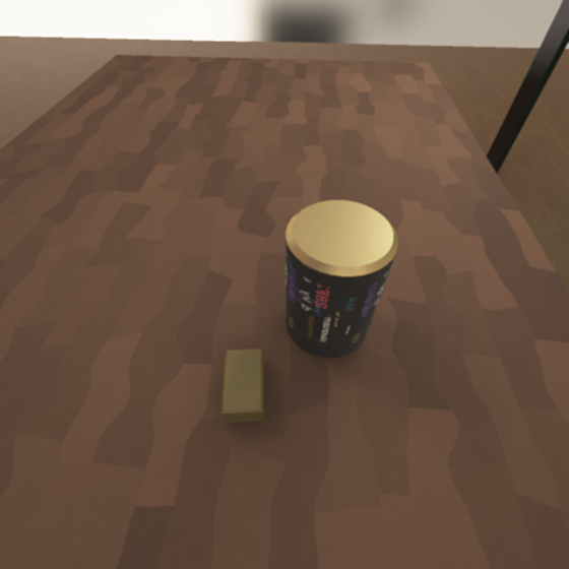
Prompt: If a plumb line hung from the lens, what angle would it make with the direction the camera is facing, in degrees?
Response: 40

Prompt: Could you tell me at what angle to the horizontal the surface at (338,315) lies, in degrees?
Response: 90

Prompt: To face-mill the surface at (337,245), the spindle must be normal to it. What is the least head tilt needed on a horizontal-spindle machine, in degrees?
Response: 90

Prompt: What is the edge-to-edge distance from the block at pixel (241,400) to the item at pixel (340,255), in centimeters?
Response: 2.9

